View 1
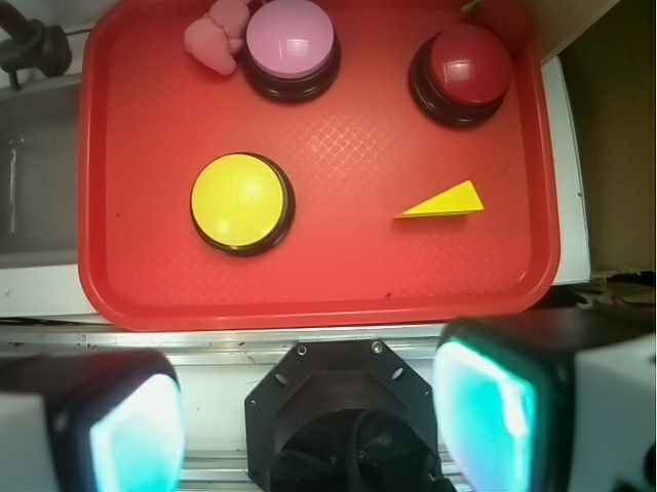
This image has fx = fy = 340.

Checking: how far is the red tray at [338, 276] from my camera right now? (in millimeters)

291 mm

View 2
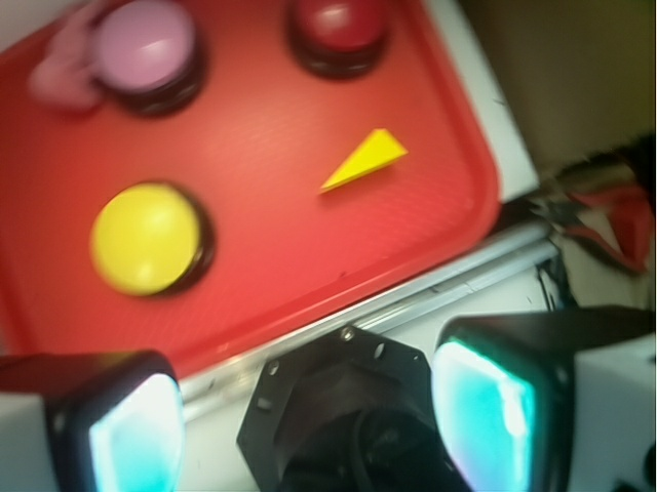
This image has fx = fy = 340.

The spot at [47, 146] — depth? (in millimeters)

256 mm

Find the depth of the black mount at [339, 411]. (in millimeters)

194 mm

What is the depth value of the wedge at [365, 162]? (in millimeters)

245 mm

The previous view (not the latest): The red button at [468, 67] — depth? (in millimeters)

266 mm

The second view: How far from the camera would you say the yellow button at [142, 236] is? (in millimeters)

228 mm

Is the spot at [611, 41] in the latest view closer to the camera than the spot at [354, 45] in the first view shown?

Yes

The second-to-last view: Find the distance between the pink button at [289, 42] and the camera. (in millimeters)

268 mm

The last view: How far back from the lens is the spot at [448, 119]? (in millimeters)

281 mm

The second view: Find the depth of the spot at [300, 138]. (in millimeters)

272 mm

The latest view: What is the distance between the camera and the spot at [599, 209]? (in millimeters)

262 mm

